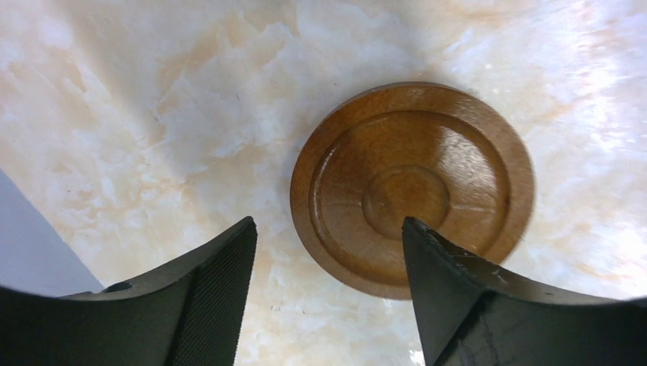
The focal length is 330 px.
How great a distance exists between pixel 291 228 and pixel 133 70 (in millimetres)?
109

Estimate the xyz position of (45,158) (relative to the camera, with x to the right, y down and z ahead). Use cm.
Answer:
(-15.8, -1.4, 18.1)

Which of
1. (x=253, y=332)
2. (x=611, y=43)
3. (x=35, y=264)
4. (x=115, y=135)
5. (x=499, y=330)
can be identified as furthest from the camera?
(x=35, y=264)

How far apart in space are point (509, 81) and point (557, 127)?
0.098ft

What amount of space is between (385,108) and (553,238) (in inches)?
4.14

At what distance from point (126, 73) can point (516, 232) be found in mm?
200

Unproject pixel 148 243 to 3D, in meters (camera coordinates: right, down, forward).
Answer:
(-0.108, 0.036, 0.196)

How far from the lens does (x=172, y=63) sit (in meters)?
0.150

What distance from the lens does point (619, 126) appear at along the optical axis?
0.136 metres

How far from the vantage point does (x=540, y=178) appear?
0.149 m

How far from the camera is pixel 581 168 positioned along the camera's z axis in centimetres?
14.4

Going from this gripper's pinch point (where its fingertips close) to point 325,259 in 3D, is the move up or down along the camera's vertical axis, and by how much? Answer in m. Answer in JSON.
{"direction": "down", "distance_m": 0.021}

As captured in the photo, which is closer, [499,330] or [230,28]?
[499,330]

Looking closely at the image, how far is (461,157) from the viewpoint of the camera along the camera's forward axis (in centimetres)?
14.6

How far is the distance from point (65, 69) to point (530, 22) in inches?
8.22

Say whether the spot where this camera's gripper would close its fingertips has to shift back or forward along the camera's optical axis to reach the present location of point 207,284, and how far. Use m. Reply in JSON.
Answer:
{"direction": "back", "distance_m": 0.061}

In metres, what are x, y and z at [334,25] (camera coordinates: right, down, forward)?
(0.002, -0.065, 0.135)

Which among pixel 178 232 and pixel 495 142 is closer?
pixel 495 142

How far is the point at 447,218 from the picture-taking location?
0.157 metres

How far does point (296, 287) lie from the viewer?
0.194 meters

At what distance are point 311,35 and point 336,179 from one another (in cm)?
6.4

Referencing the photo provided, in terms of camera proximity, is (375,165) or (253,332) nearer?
(375,165)

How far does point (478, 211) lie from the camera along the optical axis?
153 millimetres

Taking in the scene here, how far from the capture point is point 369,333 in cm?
20.1

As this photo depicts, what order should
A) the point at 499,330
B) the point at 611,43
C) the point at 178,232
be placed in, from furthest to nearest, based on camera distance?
the point at 178,232 → the point at 611,43 → the point at 499,330

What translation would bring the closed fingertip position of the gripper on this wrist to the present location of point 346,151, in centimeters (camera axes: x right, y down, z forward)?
(0.8, -3.4, 0.3)

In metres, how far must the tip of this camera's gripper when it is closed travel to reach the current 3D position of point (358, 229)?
0.024
